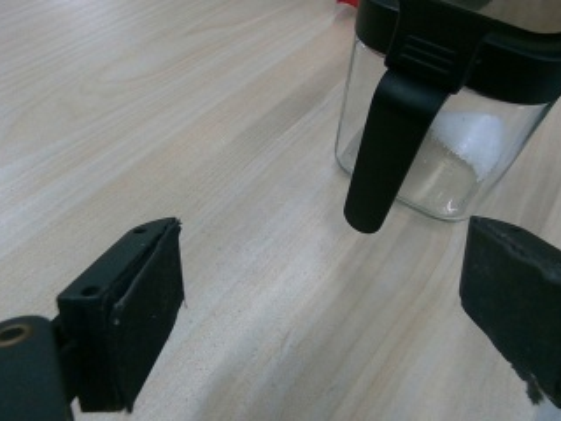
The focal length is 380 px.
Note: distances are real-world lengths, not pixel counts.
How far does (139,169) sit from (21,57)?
0.133 metres

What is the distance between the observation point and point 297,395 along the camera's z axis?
0.126 metres

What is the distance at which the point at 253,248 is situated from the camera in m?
0.160

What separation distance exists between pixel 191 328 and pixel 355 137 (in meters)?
0.100

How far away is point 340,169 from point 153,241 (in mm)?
123

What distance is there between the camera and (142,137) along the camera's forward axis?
199 mm

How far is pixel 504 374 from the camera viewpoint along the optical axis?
0.131 meters

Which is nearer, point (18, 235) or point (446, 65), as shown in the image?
point (446, 65)

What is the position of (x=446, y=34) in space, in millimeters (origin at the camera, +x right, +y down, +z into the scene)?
(43, -45, 96)

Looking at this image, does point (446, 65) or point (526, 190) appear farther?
point (526, 190)

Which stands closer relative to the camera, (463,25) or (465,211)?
(463,25)

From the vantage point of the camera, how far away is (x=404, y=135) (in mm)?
110

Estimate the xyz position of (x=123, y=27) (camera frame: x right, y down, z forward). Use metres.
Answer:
(-0.109, -0.127, 0.266)

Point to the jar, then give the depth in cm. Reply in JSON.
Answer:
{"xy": [447, 149], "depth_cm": 13.6}

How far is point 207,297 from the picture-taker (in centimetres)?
14.7

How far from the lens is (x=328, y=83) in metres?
0.232

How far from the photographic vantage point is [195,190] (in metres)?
0.178

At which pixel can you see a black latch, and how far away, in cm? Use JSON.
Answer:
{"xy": [383, 149], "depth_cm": 11.7}

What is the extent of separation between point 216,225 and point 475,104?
0.110 m
